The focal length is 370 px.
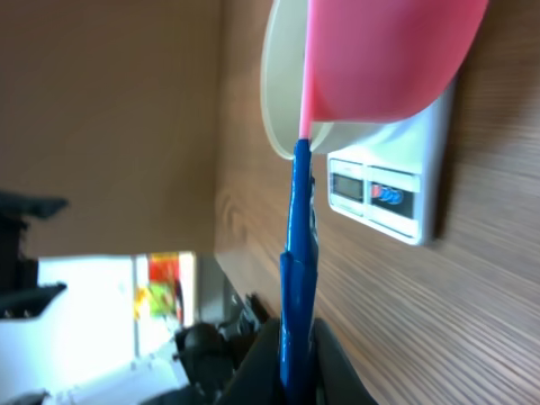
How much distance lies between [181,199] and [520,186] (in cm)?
94.4

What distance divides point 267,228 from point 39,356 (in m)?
2.595

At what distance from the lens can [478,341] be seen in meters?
0.258

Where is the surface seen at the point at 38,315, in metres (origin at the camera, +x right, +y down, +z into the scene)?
(-0.247, 0.121, 0.409)

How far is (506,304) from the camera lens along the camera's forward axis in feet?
0.772

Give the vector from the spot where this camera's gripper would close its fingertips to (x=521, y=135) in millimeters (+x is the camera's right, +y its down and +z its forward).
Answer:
(156, -78, 129)

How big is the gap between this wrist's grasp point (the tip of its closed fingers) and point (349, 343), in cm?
37.0

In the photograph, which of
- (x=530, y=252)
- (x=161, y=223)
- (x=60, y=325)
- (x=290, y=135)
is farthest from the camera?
(x=60, y=325)

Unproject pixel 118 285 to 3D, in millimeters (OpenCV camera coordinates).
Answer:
(-1044, 575, 2619)

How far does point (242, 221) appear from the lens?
852mm

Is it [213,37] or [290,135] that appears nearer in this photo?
[290,135]

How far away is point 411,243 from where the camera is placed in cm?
30.0

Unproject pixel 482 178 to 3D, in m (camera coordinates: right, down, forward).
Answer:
(0.153, -0.018, 0.251)

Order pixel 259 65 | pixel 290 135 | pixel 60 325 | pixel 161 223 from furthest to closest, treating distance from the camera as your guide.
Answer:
pixel 60 325 → pixel 161 223 → pixel 259 65 → pixel 290 135

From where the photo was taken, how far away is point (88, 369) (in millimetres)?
2672

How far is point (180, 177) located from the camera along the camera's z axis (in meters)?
1.055

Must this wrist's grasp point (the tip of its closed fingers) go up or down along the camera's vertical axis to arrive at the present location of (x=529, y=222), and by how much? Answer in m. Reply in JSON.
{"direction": "up", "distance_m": 0.022}

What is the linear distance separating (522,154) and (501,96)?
0.044 m

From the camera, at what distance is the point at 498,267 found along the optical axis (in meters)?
0.240

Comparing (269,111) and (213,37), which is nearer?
(269,111)

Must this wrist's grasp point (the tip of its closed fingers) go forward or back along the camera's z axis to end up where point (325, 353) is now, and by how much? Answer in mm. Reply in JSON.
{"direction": "back", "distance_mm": 24}

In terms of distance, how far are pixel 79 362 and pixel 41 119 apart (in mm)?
2307

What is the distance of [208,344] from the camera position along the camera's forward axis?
585 millimetres

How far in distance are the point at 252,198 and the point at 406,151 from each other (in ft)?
1.648

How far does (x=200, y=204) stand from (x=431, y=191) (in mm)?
875

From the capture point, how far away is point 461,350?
27.2 centimetres

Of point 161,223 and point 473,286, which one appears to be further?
point 161,223
